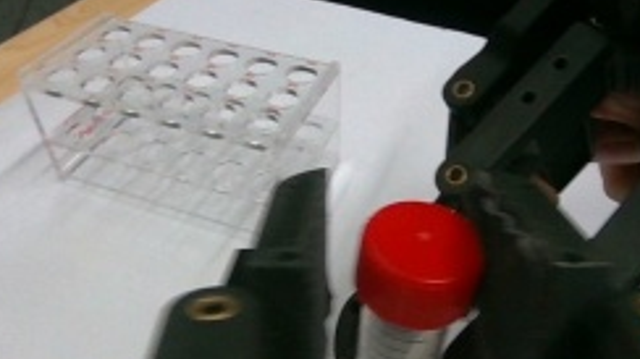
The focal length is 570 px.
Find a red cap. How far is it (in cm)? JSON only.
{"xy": [420, 263], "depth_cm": 9.2}
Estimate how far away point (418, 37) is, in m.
0.481
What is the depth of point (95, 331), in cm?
27.4
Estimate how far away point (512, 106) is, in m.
0.133
